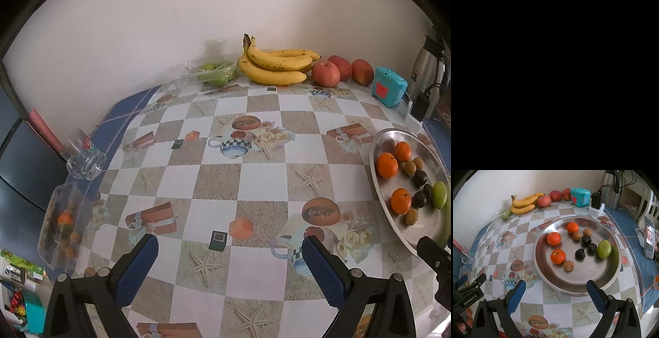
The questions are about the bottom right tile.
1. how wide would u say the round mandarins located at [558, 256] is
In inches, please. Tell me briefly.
1.4 inches
